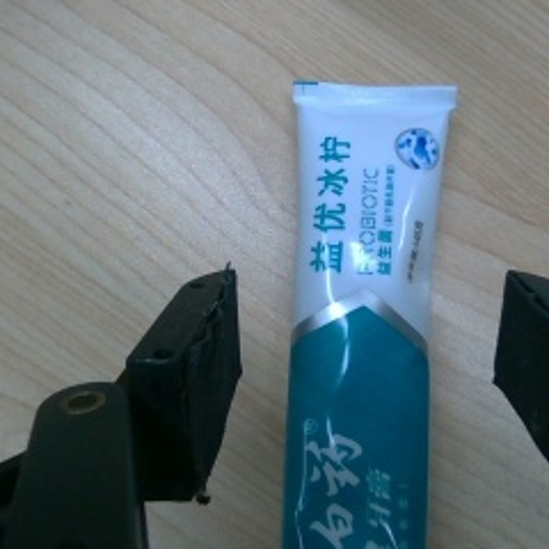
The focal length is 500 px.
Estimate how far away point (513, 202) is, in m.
0.145
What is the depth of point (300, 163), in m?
0.134
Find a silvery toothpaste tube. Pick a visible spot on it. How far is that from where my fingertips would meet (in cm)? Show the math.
Where the fingertips would meet: pixel (365, 303), depth ≈ 11.2 cm
Silvery toothpaste tube: pixel (371, 131), depth ≈ 13.3 cm
Ahead = object depth - fingertip depth = 13.3 - 11.2 = 2.1 cm
Right of the fingertips ≈ 0.3 cm
Down from the fingertips ≈ -4.5 cm
Total distance = √(ahead² + right² + down²) = √(2.1² + 0.3² + (-4.5)²) = 5.0 cm
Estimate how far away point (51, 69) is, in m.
0.150
